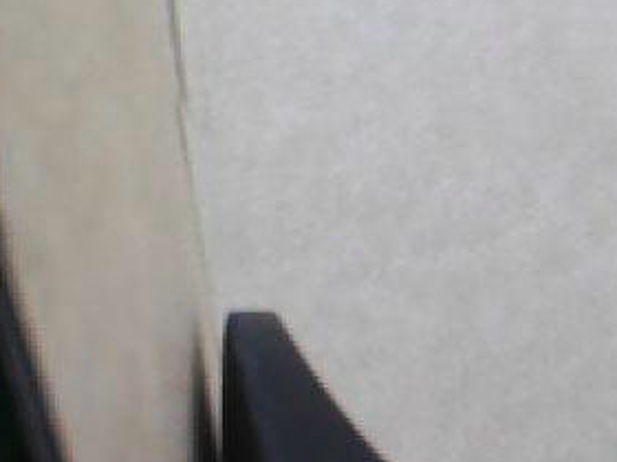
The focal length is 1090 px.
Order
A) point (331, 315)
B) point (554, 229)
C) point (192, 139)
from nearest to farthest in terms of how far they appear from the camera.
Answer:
point (192, 139) → point (331, 315) → point (554, 229)

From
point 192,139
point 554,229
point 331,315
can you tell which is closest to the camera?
point 192,139

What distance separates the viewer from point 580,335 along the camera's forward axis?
0.721 ft

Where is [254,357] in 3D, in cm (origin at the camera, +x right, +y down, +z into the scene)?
(-0.5, 1.2, 10.6)

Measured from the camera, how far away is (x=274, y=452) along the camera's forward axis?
9.0 cm

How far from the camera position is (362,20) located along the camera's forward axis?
16.7cm

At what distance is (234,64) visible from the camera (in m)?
0.156

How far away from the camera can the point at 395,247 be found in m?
0.185

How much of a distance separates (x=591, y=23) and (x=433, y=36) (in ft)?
0.121

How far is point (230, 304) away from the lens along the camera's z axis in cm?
16.8

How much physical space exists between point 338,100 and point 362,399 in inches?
2.08

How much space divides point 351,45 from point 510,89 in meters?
0.036

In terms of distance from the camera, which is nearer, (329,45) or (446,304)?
(329,45)

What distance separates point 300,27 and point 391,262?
0.149ft

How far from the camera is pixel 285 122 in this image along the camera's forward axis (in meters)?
0.164

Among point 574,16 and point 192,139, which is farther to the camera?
point 574,16

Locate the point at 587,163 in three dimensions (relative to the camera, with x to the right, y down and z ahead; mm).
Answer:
(50, -13, 207)

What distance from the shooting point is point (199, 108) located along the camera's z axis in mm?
154

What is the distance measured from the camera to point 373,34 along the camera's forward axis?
0.170 meters

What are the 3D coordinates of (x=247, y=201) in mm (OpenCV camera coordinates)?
(-9, -4, 164)

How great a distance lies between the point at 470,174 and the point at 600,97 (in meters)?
0.032
